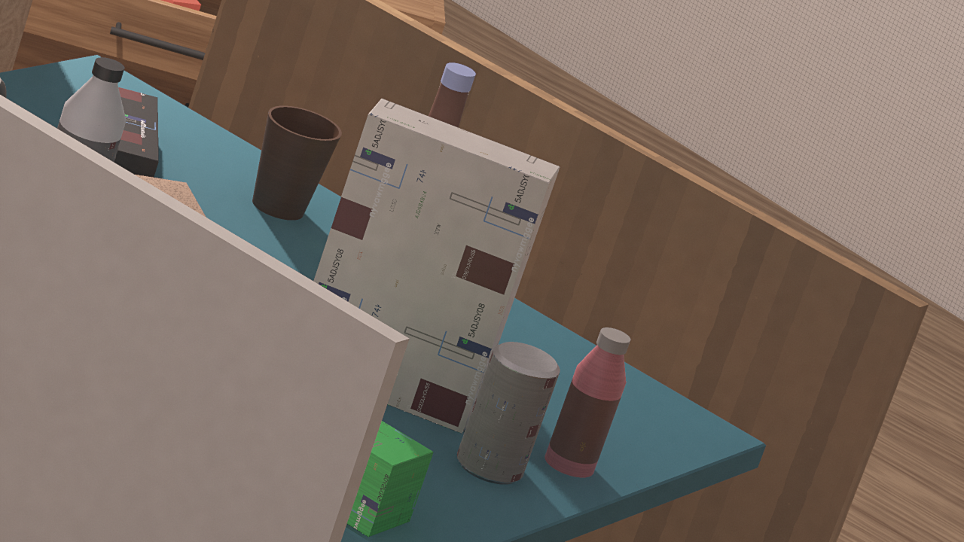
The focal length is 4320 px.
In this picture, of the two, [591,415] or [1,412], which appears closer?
[1,412]

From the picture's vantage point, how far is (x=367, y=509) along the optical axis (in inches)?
152.87

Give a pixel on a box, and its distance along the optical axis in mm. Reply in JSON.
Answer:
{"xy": [435, 249], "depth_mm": 4098}

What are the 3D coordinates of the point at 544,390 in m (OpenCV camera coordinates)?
(0.059, 0.112, 4.041)

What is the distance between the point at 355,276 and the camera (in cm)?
412.4

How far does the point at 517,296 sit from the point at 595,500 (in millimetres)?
696

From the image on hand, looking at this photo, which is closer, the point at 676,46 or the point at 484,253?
the point at 484,253

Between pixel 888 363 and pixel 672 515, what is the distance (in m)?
0.33

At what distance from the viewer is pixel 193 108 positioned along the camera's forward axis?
4.98 meters

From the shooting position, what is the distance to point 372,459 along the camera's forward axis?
12.699ft

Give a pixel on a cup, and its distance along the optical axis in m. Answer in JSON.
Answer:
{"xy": [293, 160], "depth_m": 4.464}

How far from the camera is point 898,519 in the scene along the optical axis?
6.62 meters

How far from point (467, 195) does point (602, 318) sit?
26.40 inches

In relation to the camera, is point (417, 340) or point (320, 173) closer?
point (417, 340)

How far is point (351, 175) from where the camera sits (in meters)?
4.09

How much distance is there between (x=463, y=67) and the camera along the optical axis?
4.18 metres

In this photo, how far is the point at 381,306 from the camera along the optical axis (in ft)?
13.54

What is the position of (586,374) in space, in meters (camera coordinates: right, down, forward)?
(0.099, 0.099, 4.111)

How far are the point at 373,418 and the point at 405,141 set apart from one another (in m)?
0.52
